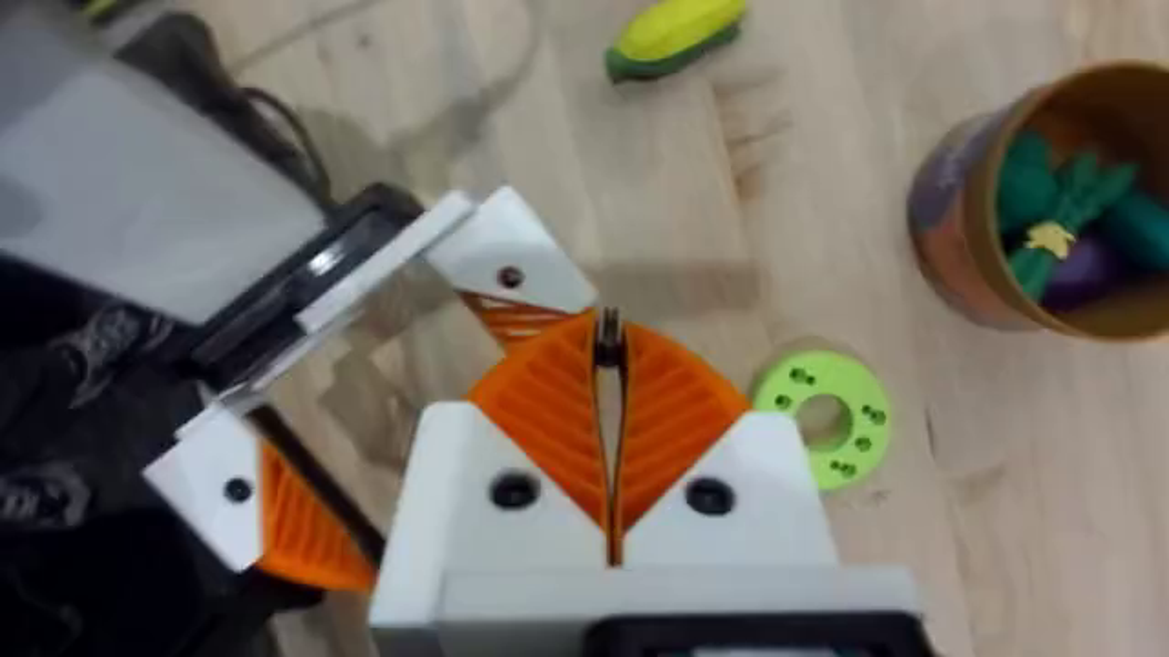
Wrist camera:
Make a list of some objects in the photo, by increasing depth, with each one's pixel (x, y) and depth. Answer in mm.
brown cylindrical container: [1118, 112]; 366 mm
green toy vegetable: [1085, 190]; 373 mm
green toy vegetable: [1029, 188]; 375 mm
purple toy eggplant: [1093, 267]; 381 mm
green toy vegetable: [667, 37]; 386 mm
green plastic ring: [861, 444]; 426 mm

